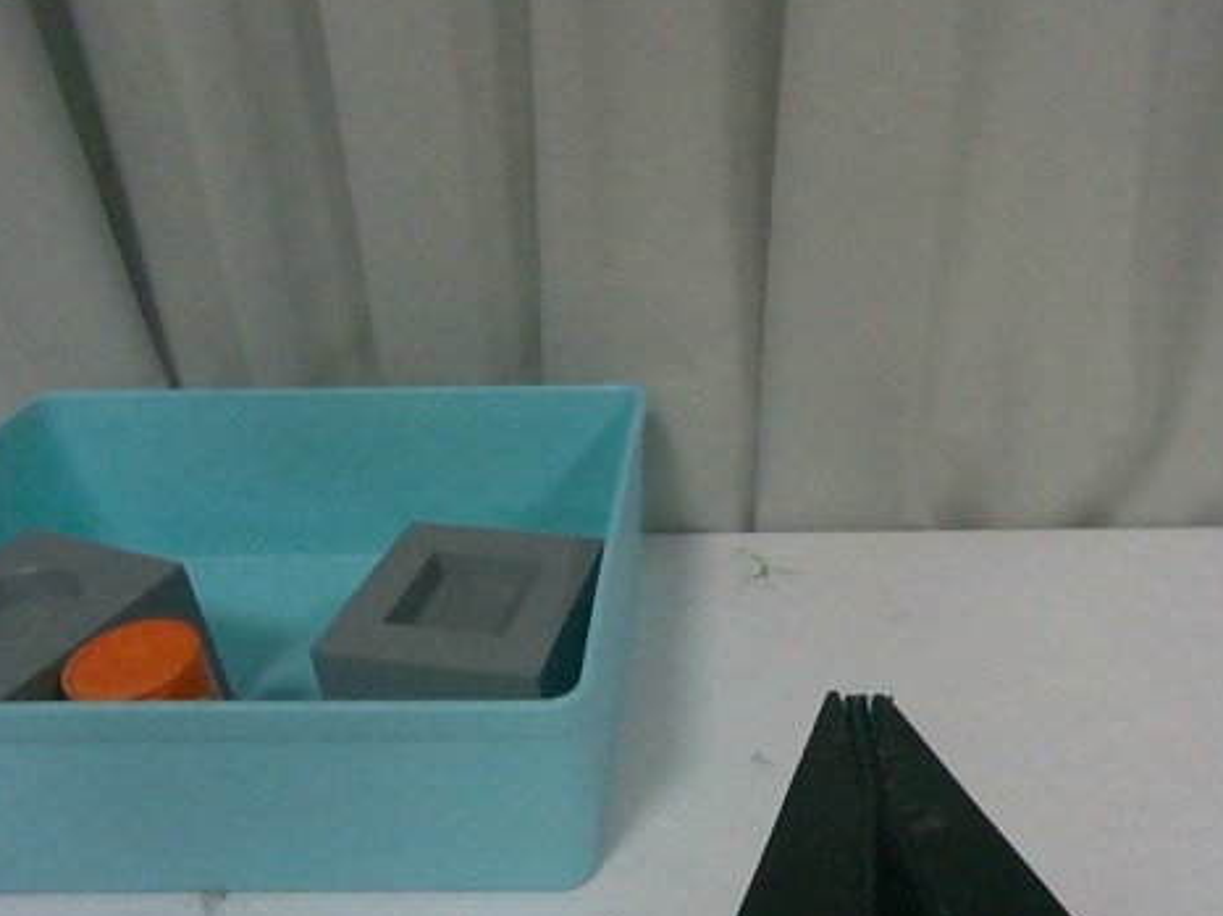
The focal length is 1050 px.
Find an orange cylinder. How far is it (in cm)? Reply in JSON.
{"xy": [140, 662], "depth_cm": 37.9}
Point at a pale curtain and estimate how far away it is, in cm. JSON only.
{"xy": [940, 156], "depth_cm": 47.1}
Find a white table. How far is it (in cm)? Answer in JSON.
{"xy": [1203, 736], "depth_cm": 46.5}
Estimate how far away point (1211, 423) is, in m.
0.565
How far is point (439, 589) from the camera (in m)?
0.438
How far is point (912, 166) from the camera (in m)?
0.471
